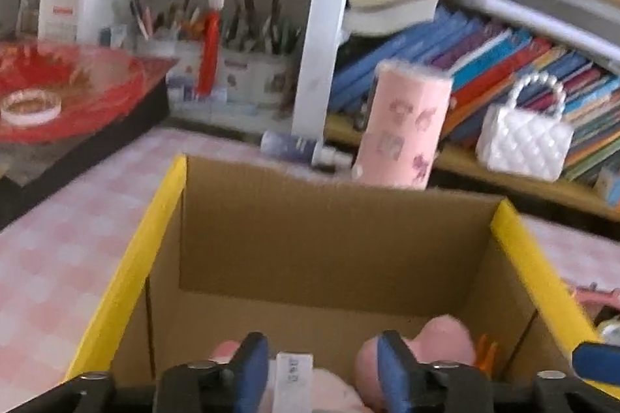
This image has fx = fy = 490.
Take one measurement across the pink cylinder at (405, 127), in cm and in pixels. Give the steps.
Actual size: about 7.8 cm
Endpoints: (368, 119), (439, 135)
Size in the image = sqrt((439 - 368)^2 + (135 - 119)^2) = 73 px
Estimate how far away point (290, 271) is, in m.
0.362
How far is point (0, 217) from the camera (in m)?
0.415
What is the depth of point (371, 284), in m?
0.371
